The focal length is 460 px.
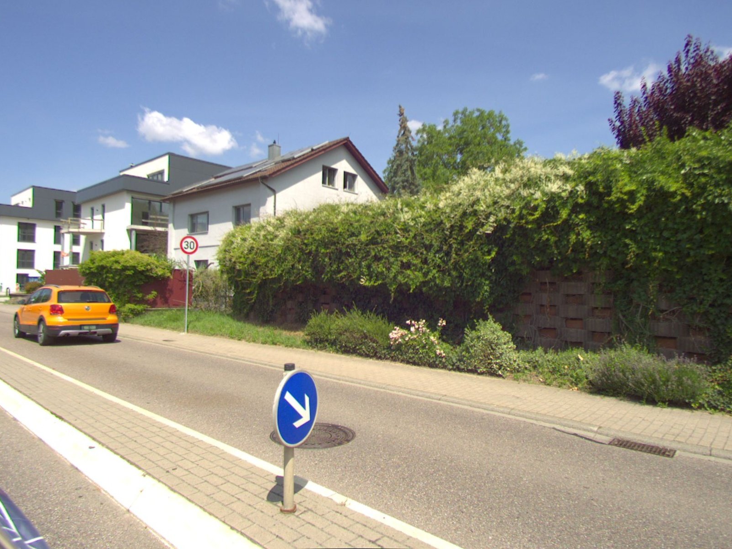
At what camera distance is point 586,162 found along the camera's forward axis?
7.49m

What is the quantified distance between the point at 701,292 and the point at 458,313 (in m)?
4.01

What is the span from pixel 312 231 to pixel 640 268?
6683 mm

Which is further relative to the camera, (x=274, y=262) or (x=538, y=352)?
(x=274, y=262)

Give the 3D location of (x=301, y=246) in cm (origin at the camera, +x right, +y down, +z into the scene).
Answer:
(-160, -68, 1132)

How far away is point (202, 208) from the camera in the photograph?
2919 cm

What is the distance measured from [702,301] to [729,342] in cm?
64

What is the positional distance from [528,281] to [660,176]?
2.65 metres

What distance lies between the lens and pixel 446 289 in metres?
8.98

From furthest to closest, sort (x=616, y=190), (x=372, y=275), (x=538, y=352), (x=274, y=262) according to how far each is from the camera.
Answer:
(x=274, y=262)
(x=372, y=275)
(x=538, y=352)
(x=616, y=190)

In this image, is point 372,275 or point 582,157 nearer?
point 582,157

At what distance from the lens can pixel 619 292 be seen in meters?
7.52

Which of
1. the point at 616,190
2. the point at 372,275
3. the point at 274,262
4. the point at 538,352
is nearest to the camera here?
the point at 616,190

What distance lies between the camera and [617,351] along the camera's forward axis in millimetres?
7321

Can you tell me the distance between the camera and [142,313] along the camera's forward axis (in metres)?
17.6

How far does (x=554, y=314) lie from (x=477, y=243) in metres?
1.83

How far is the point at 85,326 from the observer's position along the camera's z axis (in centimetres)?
1043

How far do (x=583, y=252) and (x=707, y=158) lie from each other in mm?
2025

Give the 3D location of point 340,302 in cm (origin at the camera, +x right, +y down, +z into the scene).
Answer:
(-65, 70, 1162)

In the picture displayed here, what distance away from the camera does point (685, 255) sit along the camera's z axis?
6.76 m

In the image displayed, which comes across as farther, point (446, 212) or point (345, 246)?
point (345, 246)

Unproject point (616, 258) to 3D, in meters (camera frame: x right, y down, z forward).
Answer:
(3.94, -0.24, 7.25)

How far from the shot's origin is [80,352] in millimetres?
9969
